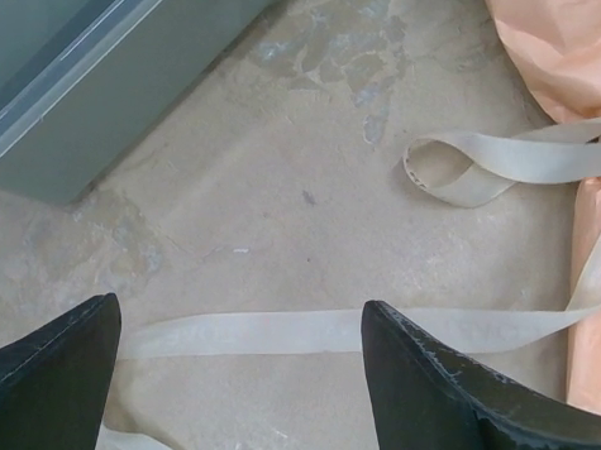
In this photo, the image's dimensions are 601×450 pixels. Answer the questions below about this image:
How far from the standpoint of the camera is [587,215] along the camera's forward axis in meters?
0.286

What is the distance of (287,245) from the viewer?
1.114 feet

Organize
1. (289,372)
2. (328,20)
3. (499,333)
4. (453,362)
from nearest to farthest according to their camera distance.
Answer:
(453,362) < (499,333) < (289,372) < (328,20)

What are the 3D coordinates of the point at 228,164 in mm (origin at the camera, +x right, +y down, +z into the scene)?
(-48, -39, 354)

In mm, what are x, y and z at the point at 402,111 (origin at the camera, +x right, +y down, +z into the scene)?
(65, -73, 355)

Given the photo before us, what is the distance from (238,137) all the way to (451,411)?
0.296 m

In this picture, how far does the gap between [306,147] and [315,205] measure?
3.9 centimetres

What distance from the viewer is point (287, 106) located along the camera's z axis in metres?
0.360

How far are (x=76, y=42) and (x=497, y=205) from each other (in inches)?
9.93

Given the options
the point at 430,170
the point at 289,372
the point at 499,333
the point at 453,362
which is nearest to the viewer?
the point at 453,362

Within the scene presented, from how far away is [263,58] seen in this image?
369 millimetres

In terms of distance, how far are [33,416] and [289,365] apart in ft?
0.790

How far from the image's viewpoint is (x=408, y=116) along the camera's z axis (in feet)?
1.161

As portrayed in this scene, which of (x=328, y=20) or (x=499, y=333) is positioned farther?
(x=328, y=20)

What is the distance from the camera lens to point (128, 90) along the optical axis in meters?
0.296

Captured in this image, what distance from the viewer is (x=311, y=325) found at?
32.7 cm

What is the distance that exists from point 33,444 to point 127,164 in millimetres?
286

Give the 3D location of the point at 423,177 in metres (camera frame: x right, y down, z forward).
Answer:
(0.075, -0.030, 0.344)

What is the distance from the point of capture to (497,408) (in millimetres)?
78

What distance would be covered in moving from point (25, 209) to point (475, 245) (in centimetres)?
29.0

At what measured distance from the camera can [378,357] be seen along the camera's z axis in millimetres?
128

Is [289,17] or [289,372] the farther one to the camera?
[289,17]

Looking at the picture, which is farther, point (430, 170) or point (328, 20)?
point (328, 20)
